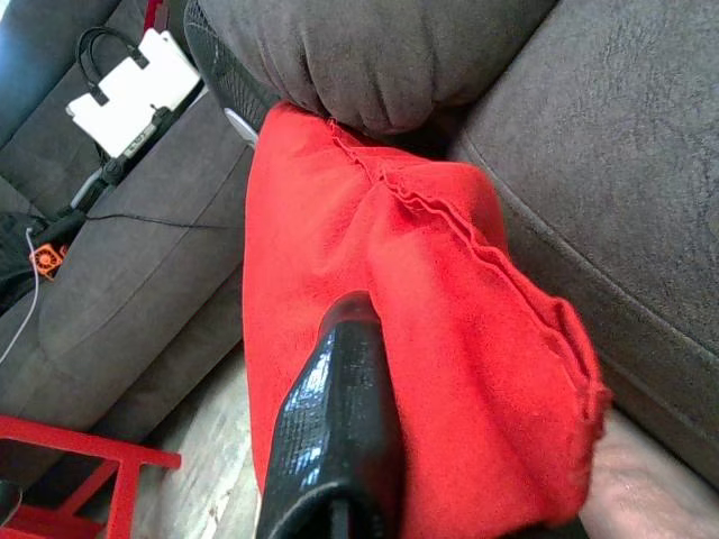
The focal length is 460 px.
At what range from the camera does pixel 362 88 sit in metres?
0.204

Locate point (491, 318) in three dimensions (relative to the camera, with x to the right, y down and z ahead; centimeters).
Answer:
(1.9, 0.8, 6.5)

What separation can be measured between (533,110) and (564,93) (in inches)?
0.55

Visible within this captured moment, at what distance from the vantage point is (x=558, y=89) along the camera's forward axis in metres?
0.172

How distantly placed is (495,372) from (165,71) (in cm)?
112.5

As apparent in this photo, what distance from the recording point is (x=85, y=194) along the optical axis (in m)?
0.987

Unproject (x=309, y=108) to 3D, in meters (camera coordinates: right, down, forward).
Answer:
(-0.027, -0.084, 0.246)

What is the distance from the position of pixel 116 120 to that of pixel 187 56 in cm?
21.3

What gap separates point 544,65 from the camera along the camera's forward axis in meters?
0.183

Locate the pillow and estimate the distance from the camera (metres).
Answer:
[449, 338], 0.062 metres

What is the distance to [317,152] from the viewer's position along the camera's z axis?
8.62 inches

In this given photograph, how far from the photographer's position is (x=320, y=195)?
0.574ft

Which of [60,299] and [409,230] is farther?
[60,299]

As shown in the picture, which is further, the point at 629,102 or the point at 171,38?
the point at 171,38

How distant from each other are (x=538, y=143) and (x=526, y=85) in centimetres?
3.2

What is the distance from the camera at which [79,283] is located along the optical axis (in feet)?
2.788

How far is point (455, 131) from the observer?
234 millimetres

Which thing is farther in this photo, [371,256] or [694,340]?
[694,340]
